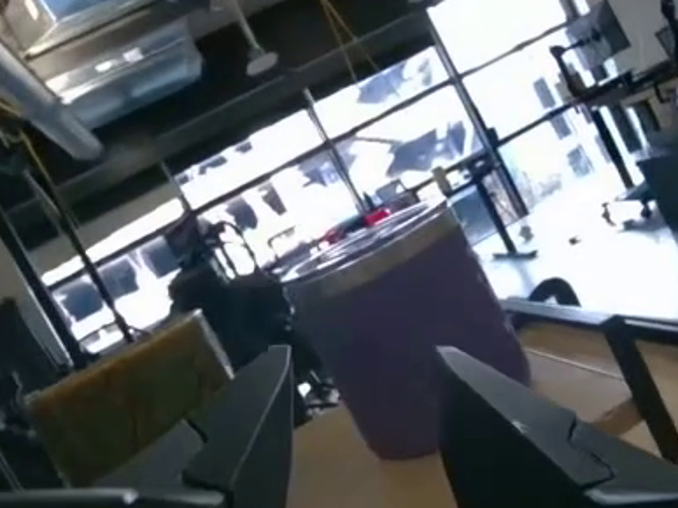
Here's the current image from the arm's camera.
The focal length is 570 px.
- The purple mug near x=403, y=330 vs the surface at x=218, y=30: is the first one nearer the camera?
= yep
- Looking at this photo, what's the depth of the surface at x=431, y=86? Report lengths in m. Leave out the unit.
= 4.871
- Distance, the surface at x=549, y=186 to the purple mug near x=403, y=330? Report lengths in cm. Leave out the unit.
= 504.4
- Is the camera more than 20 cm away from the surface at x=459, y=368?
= nope
